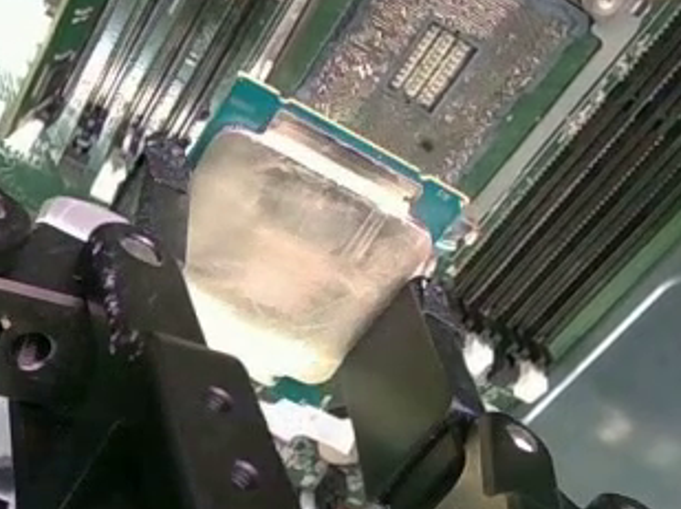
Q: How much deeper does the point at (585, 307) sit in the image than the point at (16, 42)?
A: The point at (585, 307) is more remote from the camera than the point at (16, 42) by 0.053 m.
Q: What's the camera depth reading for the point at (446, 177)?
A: Measured from the camera, the point at (446, 177) is 0.238 m away.
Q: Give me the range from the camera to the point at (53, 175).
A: The depth of the point at (53, 175) is 0.230 m.
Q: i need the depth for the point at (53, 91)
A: From the lens, the point at (53, 91) is about 0.206 m away.
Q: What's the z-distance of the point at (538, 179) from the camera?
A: The camera is separated from the point at (538, 179) by 0.244 m.
